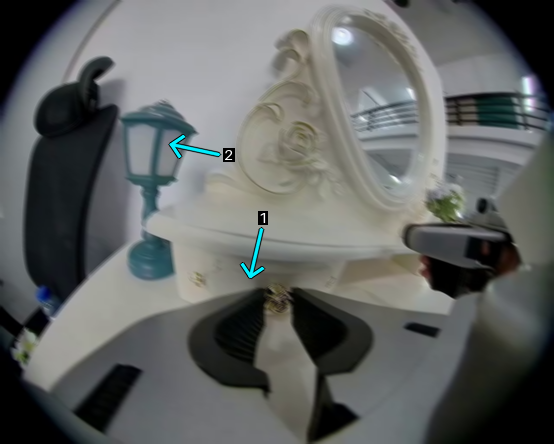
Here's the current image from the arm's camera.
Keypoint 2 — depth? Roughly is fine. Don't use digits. Nine centimetres.
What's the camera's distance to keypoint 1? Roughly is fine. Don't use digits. Ten centimetres.
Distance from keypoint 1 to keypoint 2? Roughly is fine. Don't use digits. Fourteen centimetres.
